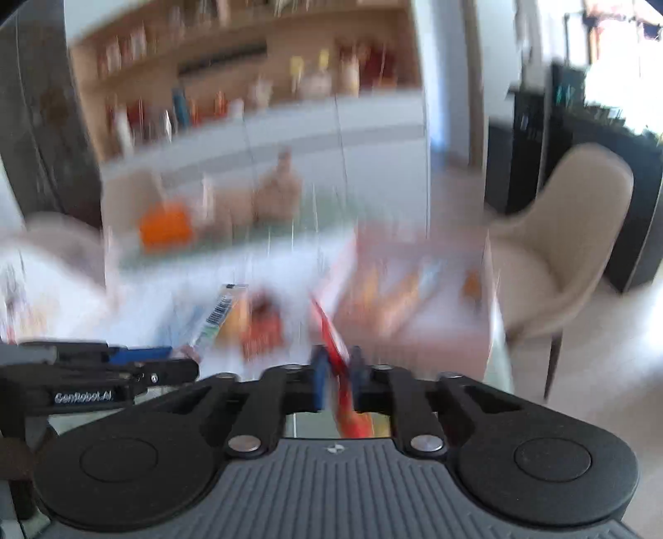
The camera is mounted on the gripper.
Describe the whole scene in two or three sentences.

A black gripper reaches over a cluttered light-coloured table in a bright, blurry room, with a pale pink open box of items in front of it. A beige chair with dark legs stands to the right, and part of a second black gripper device shows at the left. In the background are white cabinets below wooden shelves lined with bottles and other small items.

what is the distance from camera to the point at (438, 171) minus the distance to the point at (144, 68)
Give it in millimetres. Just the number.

1763

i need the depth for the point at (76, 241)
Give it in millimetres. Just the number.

550

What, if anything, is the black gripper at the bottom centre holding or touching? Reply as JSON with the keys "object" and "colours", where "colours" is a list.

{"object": "thin, shiny packet or wrapper", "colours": ["red", "white", "yellow"]}

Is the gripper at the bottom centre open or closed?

Nearly closed, around a thin item

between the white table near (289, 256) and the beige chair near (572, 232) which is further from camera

beige chair

